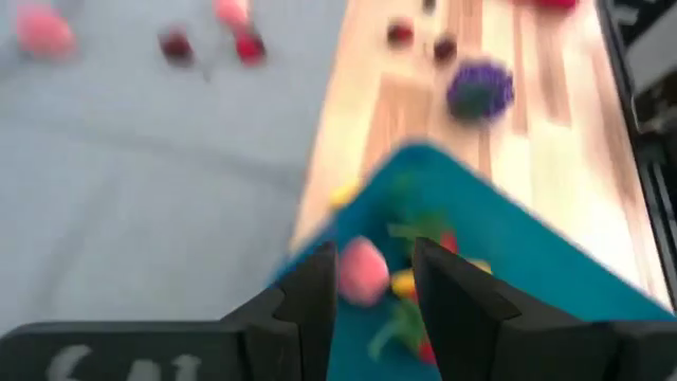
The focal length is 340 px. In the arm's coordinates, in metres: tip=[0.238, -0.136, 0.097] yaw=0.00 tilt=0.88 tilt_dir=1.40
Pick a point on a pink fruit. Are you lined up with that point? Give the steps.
Pink fruit: at (363, 268)
Where the gripper would land if it went straight down: (324, 315)
Offset right in the image ≈ 0.017 m
Offset up in the image ≈ 0.021 m
Image right, in the arm's axes = (cos(yaw), sin(yaw)) = (cos(0.00), sin(0.00)) = (1.000, 0.000)
Image up, in the arm's axes = (-sin(yaw), cos(yaw)) = (0.000, 1.000)
Move = offset right × image right + offset up × image up = 0.017 × (1.000, 0.000) + 0.021 × (0.000, 1.000) = (0.017, 0.021) m
Goal = tip + move = (0.238, -0.136) + (0.017, 0.021) = (0.255, -0.115) m
Length of the move = √(0.017² + 0.021²) = 0.027 m
Lined up (within 0.02 m)? 0.027 ≥ 0.02, so no
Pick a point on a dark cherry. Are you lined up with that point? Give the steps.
Dark cherry: at (445, 43)
Where the gripper would land if it went straight down: (324, 315)
Offset right in the image ≈ 0.102 m
Offset up in the image ≈ 0.234 m
Image right, in the arm's axes = (cos(yaw), sin(yaw)) = (cos(0.00), sin(0.00)) = (1.000, 0.000)
Image up, in the arm's axes = (-sin(yaw), cos(yaw)) = (0.000, 1.000)
Move = offset right × image right + offset up × image up = 0.102 × (1.000, 0.000) + 0.234 × (0.000, 1.000) = (0.102, 0.234) m
Goal = tip + move = (0.238, -0.136) + (0.102, 0.234) = (0.340, 0.098) m
Length of the move = √(0.102² + 0.234²) = 0.255 m
Lined up (within 0.02 m)? 0.255 ≥ 0.02, so no
